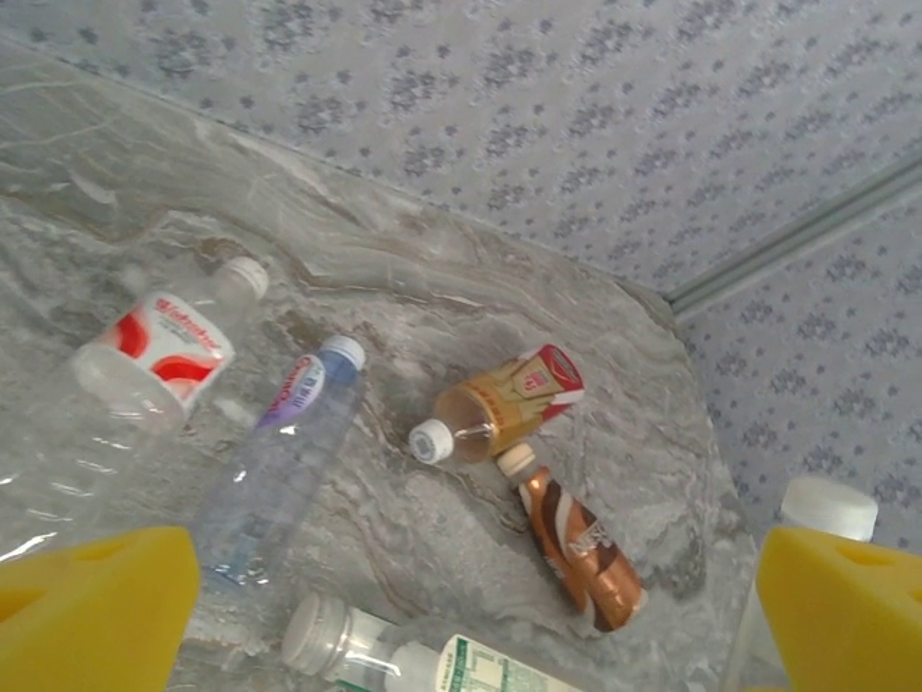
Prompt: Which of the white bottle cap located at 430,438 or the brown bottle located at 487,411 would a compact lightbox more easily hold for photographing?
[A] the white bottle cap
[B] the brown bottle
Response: A

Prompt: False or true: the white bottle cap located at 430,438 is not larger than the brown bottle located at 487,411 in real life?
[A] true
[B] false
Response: A

